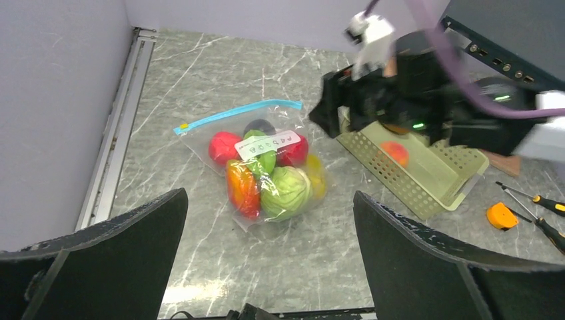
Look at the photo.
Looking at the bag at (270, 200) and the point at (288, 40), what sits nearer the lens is the bag at (270, 200).
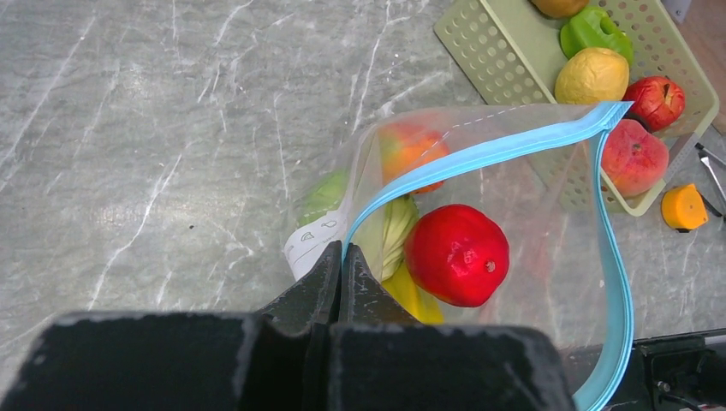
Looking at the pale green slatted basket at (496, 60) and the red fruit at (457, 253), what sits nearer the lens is the red fruit.
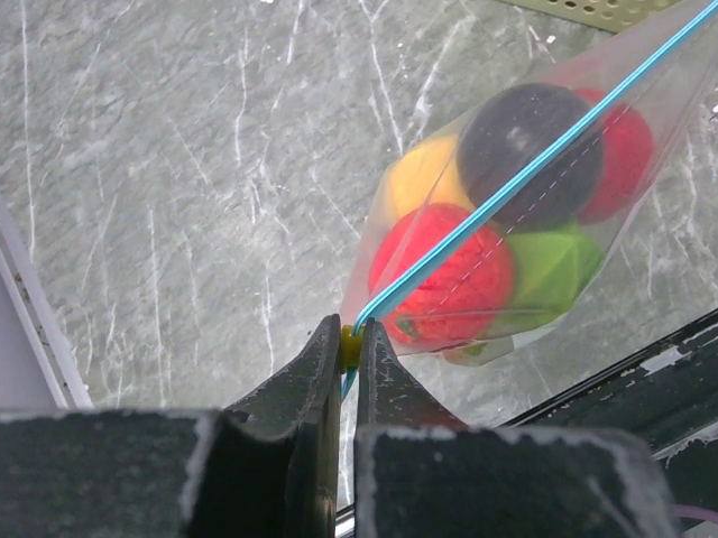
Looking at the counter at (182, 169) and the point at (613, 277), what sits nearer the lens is the point at (613, 277).
